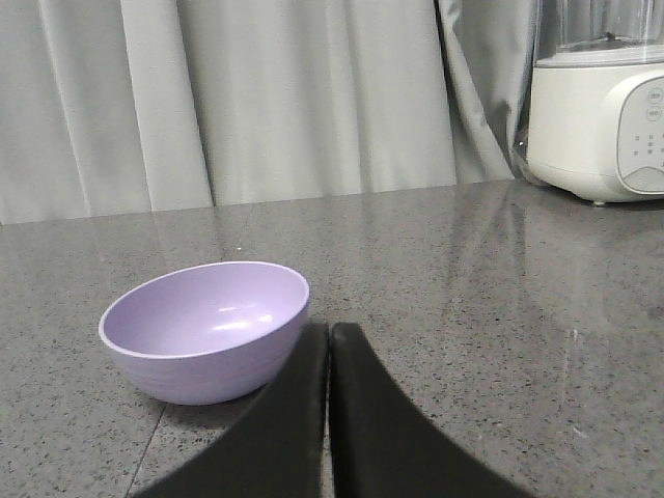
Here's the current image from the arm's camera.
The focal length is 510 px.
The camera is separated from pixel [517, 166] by 801 mm.
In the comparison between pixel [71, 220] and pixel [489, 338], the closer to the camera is pixel [489, 338].
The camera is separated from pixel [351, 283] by 489 mm.
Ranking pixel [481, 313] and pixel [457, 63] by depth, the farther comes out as pixel [457, 63].
